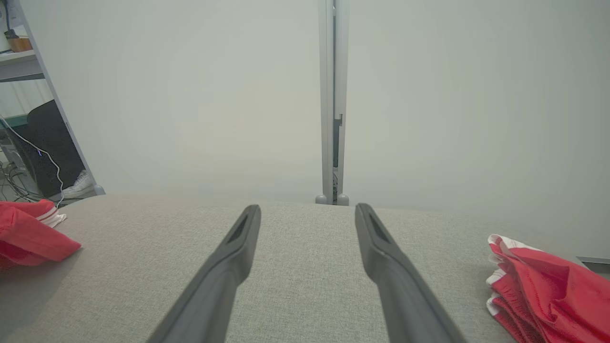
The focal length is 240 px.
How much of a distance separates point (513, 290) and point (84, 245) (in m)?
0.61

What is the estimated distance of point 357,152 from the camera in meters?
0.72

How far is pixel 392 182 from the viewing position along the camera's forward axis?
2.429ft

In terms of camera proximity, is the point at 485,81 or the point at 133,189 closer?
the point at 485,81

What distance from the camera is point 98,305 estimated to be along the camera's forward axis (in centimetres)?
27.8

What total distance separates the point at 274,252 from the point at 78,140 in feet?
3.50

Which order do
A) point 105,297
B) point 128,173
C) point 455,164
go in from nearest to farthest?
1. point 105,297
2. point 455,164
3. point 128,173

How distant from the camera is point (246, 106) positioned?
71.9cm

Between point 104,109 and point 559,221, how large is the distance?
1.55m

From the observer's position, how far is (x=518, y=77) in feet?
1.79

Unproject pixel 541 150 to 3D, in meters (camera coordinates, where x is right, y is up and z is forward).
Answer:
(0.639, 0.108, 0.605)

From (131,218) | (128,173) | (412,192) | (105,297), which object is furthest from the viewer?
(128,173)

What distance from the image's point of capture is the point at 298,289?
0.29 meters

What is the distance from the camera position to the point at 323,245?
0.36 m

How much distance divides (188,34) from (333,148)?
0.53 m

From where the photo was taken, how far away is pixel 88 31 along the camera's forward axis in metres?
0.70

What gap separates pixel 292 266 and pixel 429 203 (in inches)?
23.43

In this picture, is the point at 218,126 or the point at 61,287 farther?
the point at 218,126

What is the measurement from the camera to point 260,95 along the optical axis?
69.6cm

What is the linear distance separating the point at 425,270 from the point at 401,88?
1.630 feet

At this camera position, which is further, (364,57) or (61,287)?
(364,57)

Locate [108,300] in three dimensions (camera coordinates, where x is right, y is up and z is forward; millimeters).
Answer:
(-243, -137, 283)

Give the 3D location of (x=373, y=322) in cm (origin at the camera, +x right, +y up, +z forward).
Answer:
(7.3, -13.9, 24.5)
